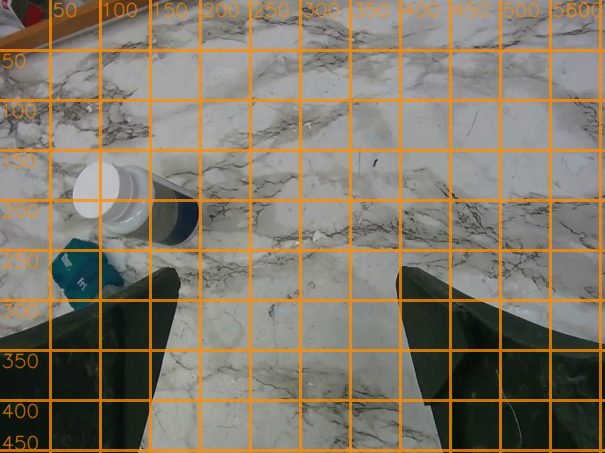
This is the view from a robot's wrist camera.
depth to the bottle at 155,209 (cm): 25.8
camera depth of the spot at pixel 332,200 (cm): 28.2
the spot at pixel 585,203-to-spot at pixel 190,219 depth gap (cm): 6.5
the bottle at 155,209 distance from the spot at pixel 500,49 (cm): 27.2
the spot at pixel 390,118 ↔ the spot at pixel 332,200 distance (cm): 7.6
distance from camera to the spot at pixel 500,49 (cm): 26.6
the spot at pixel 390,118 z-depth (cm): 28.0
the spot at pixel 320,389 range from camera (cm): 25.9
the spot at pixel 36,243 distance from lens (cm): 36.3
